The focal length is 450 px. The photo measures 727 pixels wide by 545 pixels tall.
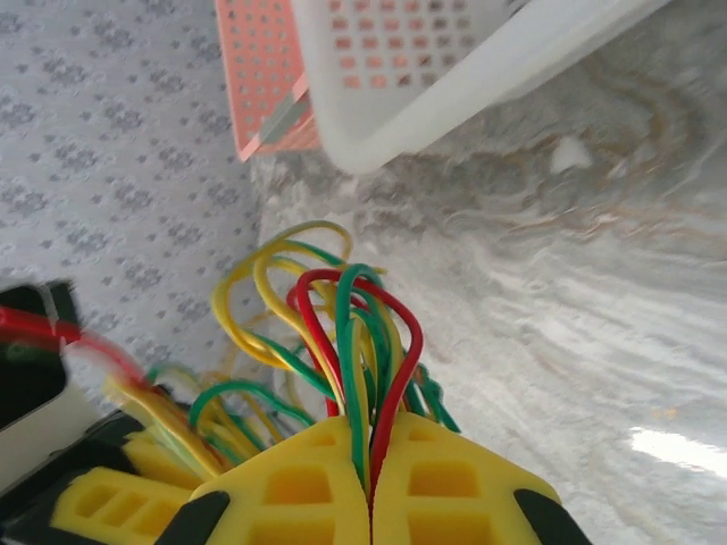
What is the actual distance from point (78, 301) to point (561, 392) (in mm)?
628

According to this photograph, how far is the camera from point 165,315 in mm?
668

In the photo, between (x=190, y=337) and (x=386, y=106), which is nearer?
(x=386, y=106)

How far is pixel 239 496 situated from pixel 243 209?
2.305 ft

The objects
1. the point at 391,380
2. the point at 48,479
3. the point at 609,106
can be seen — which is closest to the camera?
the point at 391,380

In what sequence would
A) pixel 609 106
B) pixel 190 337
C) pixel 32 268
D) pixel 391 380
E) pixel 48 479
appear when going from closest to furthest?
1. pixel 391 380
2. pixel 48 479
3. pixel 609 106
4. pixel 32 268
5. pixel 190 337

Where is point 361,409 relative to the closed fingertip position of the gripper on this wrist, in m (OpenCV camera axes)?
(-0.002, -0.010, -0.011)

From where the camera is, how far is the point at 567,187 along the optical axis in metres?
0.223

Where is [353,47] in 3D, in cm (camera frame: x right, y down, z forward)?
(-0.6, -11.3, 22.0)

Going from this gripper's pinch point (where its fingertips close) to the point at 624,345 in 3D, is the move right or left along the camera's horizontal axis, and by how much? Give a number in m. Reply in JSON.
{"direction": "right", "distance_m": 0.121}

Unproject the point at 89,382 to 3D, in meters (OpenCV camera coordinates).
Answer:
(-0.386, 0.153, 0.615)

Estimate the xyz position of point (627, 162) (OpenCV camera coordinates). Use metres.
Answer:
(0.117, -0.049, 0.196)

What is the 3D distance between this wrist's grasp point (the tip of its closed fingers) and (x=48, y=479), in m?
0.110

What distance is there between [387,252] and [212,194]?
1.431 feet

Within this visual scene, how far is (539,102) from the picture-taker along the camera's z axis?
0.755 ft

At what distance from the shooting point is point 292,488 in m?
0.072

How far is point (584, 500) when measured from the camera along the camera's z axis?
23.6cm

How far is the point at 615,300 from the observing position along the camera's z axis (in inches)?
8.20

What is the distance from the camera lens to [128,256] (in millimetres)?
643

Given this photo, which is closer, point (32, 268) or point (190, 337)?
point (32, 268)

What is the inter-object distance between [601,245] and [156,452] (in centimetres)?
20.5

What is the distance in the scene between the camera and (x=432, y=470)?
7.1cm

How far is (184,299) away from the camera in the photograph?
26.87 inches

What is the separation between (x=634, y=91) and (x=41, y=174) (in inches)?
26.91

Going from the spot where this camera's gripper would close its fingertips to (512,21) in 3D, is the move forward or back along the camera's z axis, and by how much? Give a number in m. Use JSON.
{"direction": "forward", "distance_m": 0.021}

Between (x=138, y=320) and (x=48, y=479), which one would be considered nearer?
(x=48, y=479)

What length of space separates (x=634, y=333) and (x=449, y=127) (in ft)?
0.443
